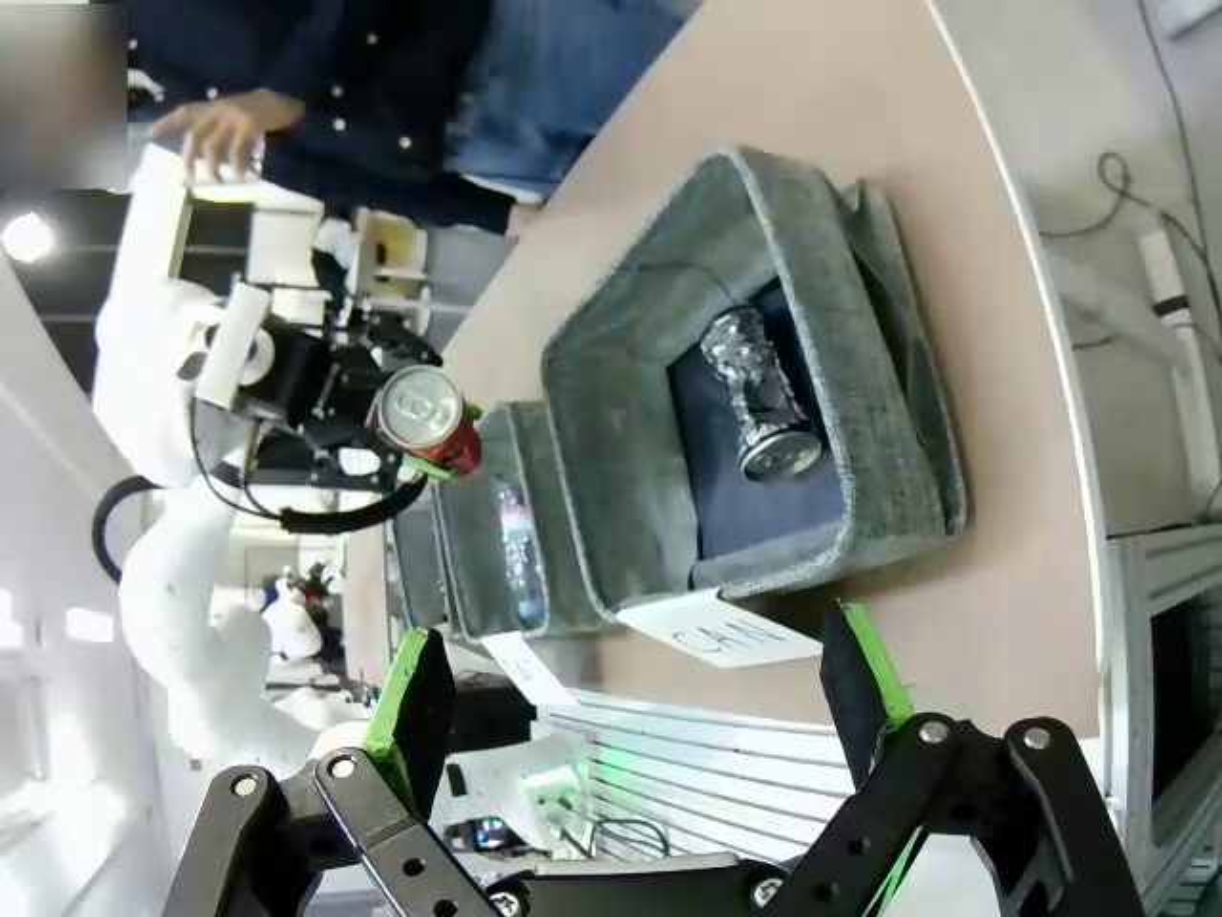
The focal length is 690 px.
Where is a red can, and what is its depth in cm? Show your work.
Pixel: (426, 419)
Edge pixels: (382, 391), (479, 436)
Size in the image = sqrt((479 - 382)^2 + (436 - 391)^2) = 107 px
Actual size: about 6.9 cm
Distance = focal length * actual size / size in the image = 690 * 6.9 / 107 = 44.5 cm
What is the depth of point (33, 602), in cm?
260.7
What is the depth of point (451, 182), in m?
0.901
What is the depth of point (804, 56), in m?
0.423
